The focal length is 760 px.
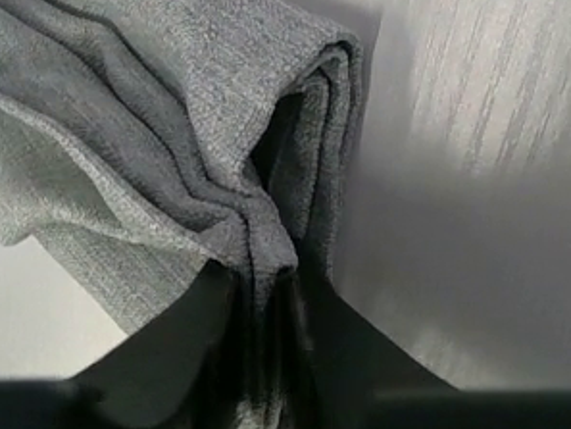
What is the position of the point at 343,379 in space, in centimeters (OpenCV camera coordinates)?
(0.6, 1.7, 7.9)

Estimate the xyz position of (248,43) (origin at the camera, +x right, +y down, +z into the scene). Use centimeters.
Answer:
(-0.6, -3.0, 13.0)

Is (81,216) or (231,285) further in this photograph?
(81,216)

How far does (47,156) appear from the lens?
0.581ft

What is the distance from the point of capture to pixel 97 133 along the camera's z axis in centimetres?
15.7

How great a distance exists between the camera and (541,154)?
111 mm

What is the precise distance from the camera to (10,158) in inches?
7.28

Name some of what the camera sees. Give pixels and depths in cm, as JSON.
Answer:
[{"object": "napkin", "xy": [79, 66], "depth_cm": 16.9}]

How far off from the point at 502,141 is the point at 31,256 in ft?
0.605

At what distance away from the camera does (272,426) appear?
0.456 feet

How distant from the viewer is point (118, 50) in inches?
6.38

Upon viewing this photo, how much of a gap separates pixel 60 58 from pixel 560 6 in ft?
0.367

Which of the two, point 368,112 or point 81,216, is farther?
point 81,216

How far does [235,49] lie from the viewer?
131 mm

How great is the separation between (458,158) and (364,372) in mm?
50

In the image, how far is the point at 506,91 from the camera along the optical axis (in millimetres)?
112

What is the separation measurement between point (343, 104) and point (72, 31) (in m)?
0.074
